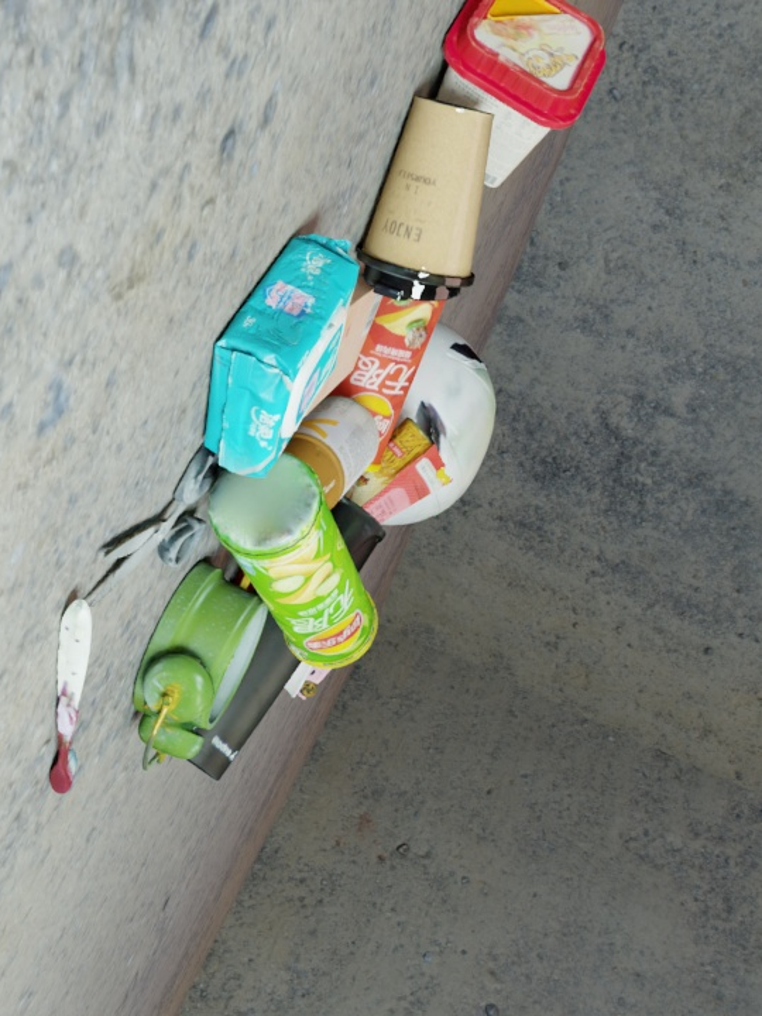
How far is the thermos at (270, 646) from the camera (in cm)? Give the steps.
Edges: (366, 511), (196, 767)
True size parallel to the image plane ≈ 24.6 cm
Apparent size = √((366 - 196)² + (767 - 511)²) = 307 px
Focal length ≈ 1290 px
Depth = focal length · true size / apparent size = 1290 · 24.6 / 307 = 103.4 cm
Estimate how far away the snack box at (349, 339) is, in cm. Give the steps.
Edges: (363, 277), (305, 417)
True size parallel to the image plane ≈ 11.5 cm
Apparent size = √((363 - 305)² + (417 - 277)²) = 152 px
Depth = focal length · true size / apparent size = 1290 · 11.5 / 152 = 97.6 cm
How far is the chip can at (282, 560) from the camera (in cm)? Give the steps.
Edges: (252, 477), (339, 668)
True size parallel to the image plane ≈ 14.1 cm
Apparent size = √((339 - 252)² + (668 - 477)²) = 210 px
Depth = focal length · true size / apparent size = 1290 · 14.1 / 210 = 86.6 cm
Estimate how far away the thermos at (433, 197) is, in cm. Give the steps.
Edges: (435, 100), (411, 299)
True size parallel to the image plane ≈ 15.0 cm
Apparent size = √((435 - 411)² + (299 - 100)²) = 200 px
Depth = focal length · true size / apparent size = 1290 · 15.0 / 200 = 96.8 cm
